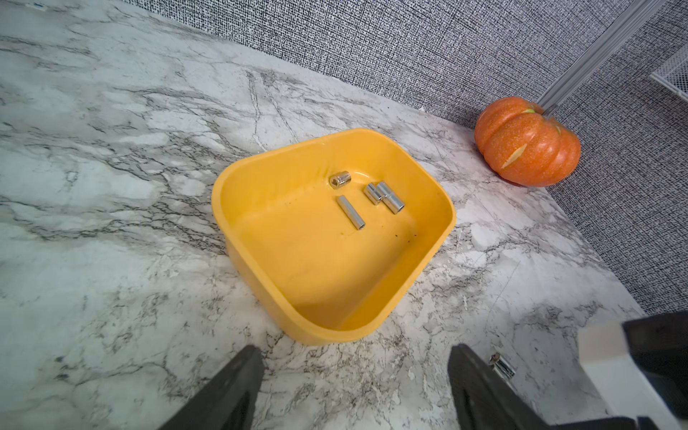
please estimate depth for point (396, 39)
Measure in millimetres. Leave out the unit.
488
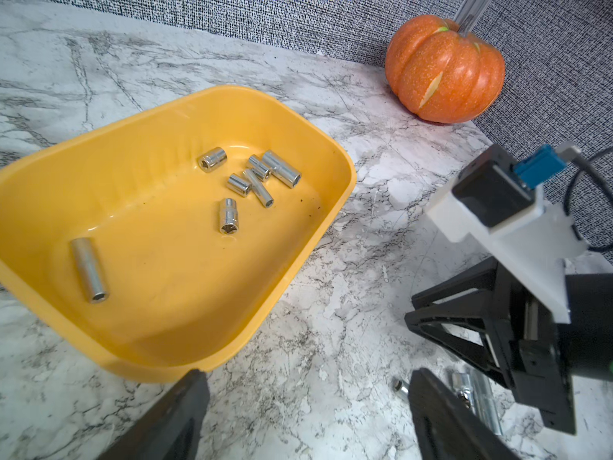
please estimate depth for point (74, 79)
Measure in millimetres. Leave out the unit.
264
